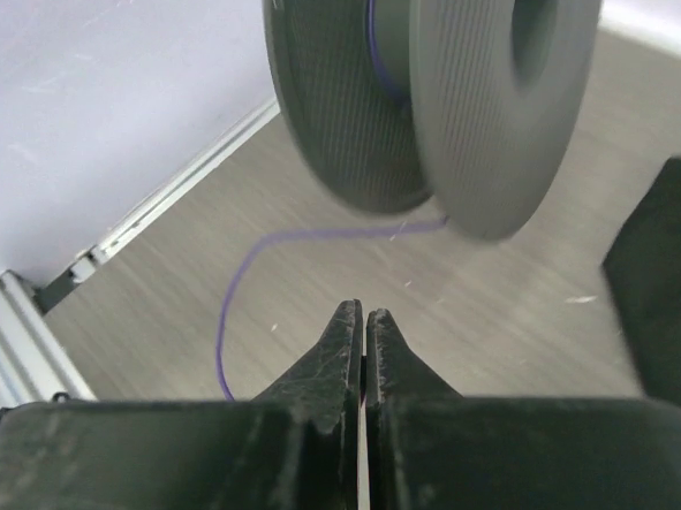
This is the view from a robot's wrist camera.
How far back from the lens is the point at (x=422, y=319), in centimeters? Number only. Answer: 46.5
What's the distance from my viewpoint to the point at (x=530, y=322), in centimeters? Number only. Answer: 43.7
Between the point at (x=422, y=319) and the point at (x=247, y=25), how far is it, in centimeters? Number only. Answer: 44.7
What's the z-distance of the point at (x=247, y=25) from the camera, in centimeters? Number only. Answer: 65.0
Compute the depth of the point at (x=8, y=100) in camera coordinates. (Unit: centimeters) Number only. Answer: 51.9
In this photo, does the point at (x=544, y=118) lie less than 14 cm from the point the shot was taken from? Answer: no
